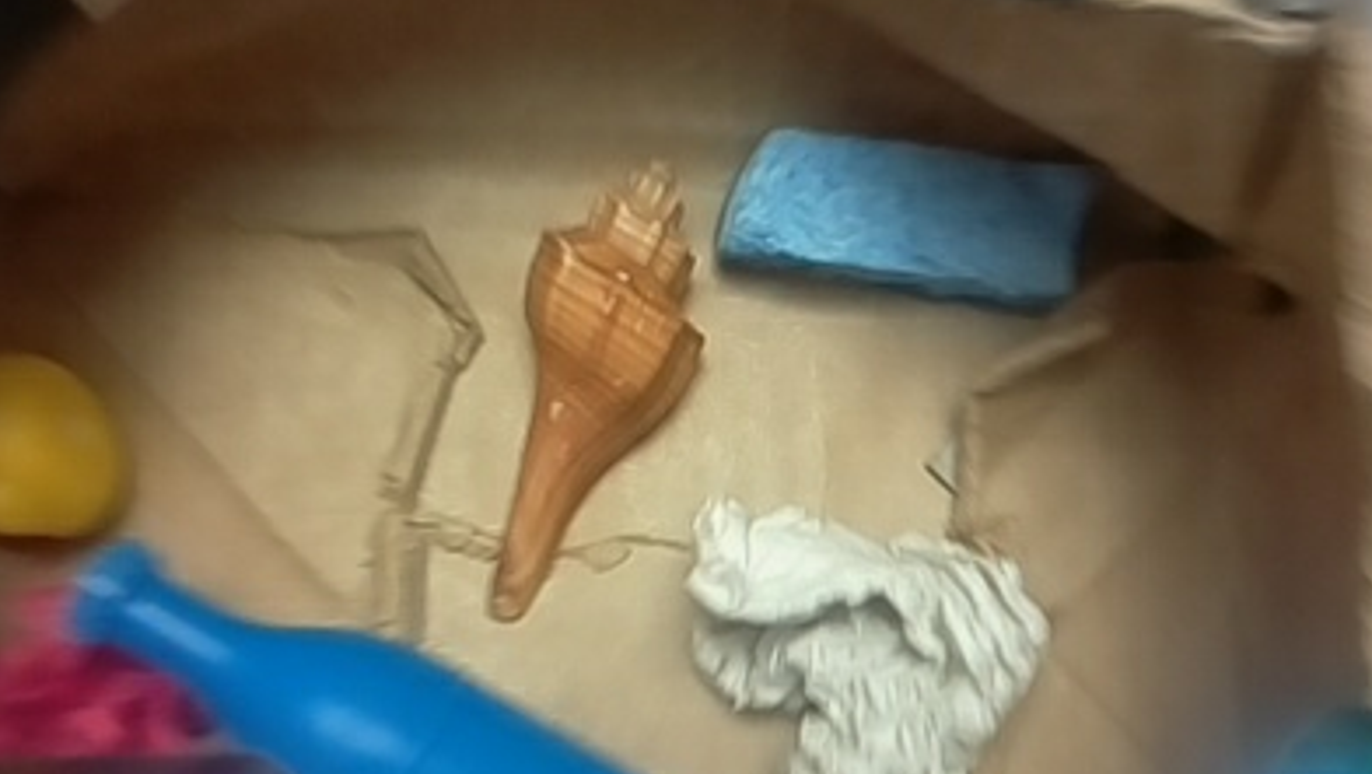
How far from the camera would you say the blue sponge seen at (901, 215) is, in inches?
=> 8.9
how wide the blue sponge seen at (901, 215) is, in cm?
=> 3.0
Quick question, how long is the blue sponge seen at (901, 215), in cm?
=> 6.8
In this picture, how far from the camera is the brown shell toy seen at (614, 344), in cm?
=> 21.3
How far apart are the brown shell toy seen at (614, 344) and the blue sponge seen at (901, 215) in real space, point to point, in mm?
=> 62
